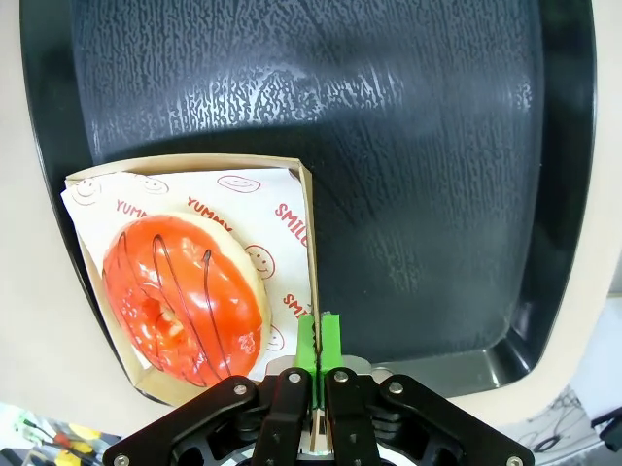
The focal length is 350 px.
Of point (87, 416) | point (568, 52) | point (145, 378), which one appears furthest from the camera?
point (87, 416)

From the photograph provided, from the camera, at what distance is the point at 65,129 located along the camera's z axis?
14.9cm

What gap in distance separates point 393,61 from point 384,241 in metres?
0.092

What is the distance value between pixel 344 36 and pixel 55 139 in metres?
0.155

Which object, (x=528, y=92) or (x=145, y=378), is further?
(x=145, y=378)

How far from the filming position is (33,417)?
1.731ft

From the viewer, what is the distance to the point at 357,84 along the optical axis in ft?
0.493

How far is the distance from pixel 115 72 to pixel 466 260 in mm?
218

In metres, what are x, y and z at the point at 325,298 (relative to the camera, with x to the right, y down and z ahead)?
(0.005, 0.033, 0.203)

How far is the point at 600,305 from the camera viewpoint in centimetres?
21.4

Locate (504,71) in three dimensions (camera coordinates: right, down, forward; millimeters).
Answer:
(94, -84, 144)

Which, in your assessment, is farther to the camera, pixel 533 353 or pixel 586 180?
pixel 533 353

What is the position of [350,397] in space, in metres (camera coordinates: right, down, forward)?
(0.010, 0.043, 0.090)

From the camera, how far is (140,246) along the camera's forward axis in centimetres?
13.4

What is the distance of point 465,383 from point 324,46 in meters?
0.223

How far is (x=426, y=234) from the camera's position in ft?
0.602

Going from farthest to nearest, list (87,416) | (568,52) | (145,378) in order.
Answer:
(87,416) → (145,378) → (568,52)

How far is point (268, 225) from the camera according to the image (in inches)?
5.46

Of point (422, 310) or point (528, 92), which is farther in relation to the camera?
point (422, 310)

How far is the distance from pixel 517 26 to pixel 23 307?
1.292 feet

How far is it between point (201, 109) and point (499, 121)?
14.7cm

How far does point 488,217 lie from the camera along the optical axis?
0.586 ft

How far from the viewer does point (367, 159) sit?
16.6 cm
